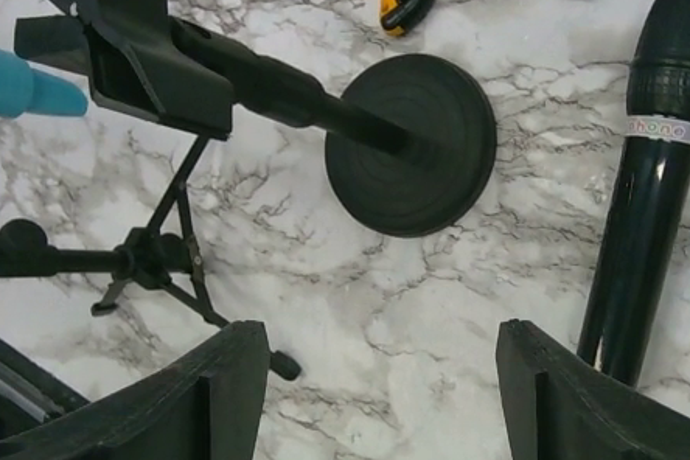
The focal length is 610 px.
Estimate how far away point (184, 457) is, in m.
0.092
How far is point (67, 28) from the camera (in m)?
0.172
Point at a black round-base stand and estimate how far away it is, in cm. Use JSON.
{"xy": [414, 191], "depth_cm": 35.4}
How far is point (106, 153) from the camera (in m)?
0.497
